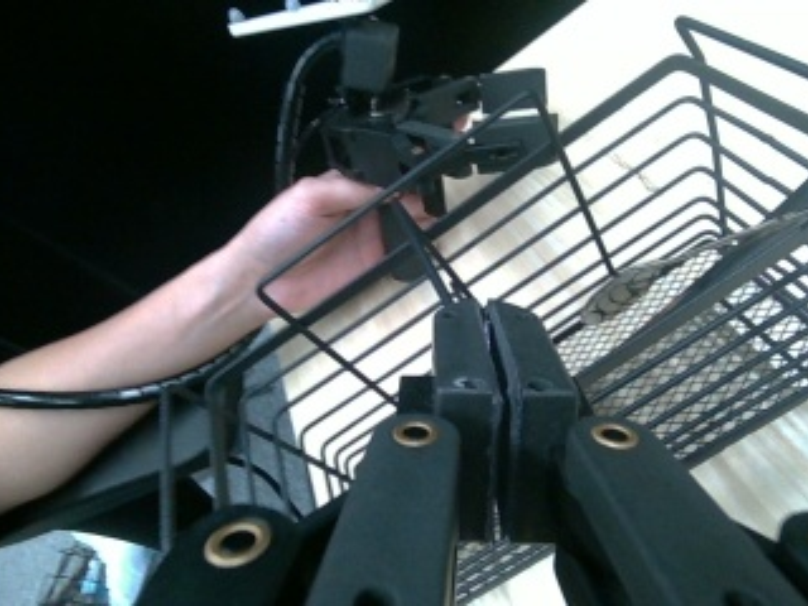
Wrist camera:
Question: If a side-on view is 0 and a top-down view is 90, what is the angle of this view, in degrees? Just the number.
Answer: 45

